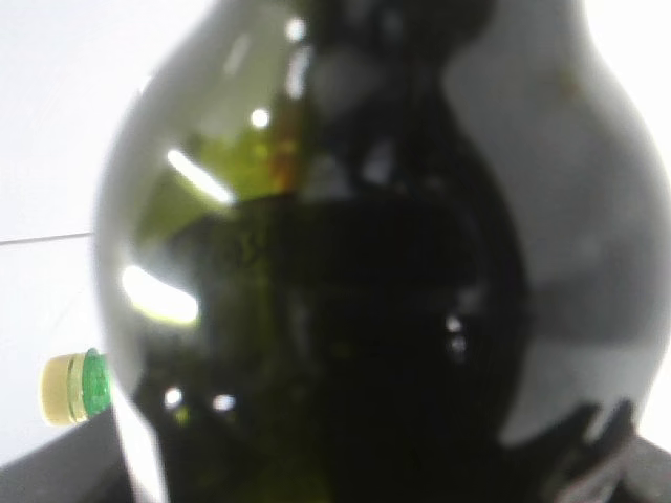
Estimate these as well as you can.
Query: What distance is point (61, 96) from the camera at, in centimetres? A rough figure will do. Leave out the unit.
Result: 35
Query: For this image, determine the depth of point (21, 167). Give it in centimetres. A rough figure will do. Leave out the unit.
Result: 36
Query: Range to point (47, 107), in centimetres? A rough figure will do. Leave out the unit.
Result: 35
Query: Work out how much farther point (16, 121) lies from the camera than point (14, 471) does. Give it in centimetres. A rough figure will do. Leave out the unit.
Result: 29
Query: What distance separates point (61, 96) from point (14, 471), in centimetres? A rough figure will do. Leave out the unit.
Result: 34
